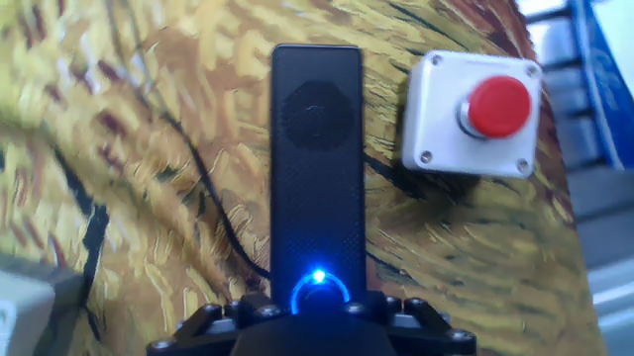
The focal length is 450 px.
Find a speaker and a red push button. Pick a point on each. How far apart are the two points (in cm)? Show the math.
Speaker: at (318, 206), depth ≈ 27.1 cm
Red push button: at (500, 97), depth ≈ 23.1 cm
Offset across the image ≈ 11.1 cm
Depth offset = 27.1 - 23.1 = 4.0 cm
Straight-line distance = √(offset across the image² + depth offset²) = √(11.1² + 4.0²) = 11.8 cm
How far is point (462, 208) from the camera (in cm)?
32.9
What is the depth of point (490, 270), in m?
0.329
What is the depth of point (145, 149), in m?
0.320
